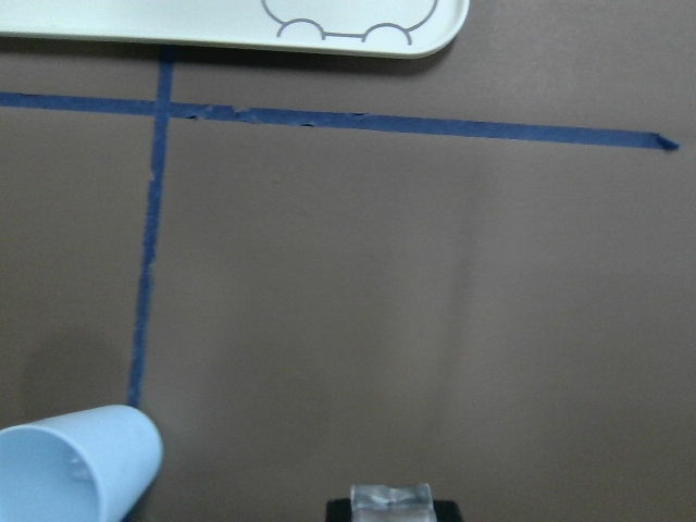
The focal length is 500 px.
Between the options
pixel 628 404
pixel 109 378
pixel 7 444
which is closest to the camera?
pixel 7 444

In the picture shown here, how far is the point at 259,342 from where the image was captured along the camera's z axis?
32.1 centimetres

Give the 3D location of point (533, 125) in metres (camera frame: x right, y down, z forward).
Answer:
(0.113, -0.082, 0.308)

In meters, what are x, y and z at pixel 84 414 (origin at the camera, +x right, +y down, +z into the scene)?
(-0.152, 0.089, 0.287)

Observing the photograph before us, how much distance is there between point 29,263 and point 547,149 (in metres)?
0.34

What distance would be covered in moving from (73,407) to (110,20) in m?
0.26

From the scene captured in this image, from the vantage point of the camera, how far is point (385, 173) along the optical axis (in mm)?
316

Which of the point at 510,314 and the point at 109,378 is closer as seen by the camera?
the point at 510,314

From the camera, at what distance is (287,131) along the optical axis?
1.059ft

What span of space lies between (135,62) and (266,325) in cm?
19.5

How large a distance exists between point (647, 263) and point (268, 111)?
25.2 centimetres

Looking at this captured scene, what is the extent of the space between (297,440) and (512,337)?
149mm

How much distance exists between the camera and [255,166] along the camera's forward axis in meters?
0.32

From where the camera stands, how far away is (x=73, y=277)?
33.4 centimetres

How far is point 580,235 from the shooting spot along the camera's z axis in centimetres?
30.4

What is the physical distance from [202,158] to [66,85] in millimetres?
108

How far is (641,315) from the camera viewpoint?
0.983ft

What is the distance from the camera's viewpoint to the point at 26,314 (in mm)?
337

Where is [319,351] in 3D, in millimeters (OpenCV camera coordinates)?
(-19, 58, 318)

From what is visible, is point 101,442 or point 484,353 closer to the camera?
point 101,442

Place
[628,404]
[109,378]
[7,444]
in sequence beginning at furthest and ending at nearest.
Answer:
1. [109,378]
2. [628,404]
3. [7,444]

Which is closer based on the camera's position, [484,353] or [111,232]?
[484,353]

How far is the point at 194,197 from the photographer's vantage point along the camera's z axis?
0.33 metres
